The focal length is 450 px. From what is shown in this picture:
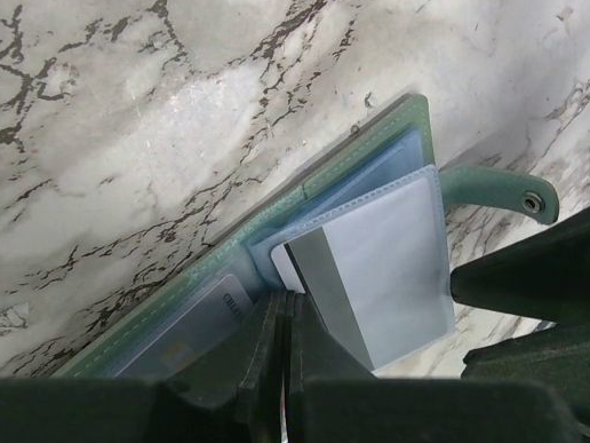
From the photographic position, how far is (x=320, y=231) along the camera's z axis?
13.9cm

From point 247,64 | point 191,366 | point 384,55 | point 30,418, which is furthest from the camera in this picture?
point 384,55

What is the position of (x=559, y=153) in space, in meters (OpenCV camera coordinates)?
(0.156, -0.040, 0.260)

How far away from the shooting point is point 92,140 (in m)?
0.102

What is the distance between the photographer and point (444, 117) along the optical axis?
0.178 metres

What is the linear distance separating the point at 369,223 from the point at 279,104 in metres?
0.048

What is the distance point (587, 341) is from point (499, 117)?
116 mm

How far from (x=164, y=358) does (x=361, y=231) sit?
0.237 ft

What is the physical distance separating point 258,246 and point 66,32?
7.3 centimetres

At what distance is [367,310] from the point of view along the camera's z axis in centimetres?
16.3

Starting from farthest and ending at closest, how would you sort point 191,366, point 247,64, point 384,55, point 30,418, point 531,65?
point 531,65 → point 384,55 → point 247,64 → point 191,366 → point 30,418

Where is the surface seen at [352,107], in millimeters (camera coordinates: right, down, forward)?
(19, -37, 146)

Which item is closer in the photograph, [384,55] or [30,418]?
[30,418]

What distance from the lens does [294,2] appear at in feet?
0.392

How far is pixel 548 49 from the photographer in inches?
8.13

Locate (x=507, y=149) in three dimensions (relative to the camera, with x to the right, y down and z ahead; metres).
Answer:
(0.104, -0.035, 0.219)

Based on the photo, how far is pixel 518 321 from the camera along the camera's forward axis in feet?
1.096

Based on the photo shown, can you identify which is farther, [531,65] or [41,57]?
[531,65]

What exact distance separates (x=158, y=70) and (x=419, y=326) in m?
0.136

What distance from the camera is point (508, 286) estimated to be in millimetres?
168

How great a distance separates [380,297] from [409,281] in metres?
0.013

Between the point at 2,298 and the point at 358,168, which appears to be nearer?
the point at 2,298

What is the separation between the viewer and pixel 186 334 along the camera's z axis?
0.131m
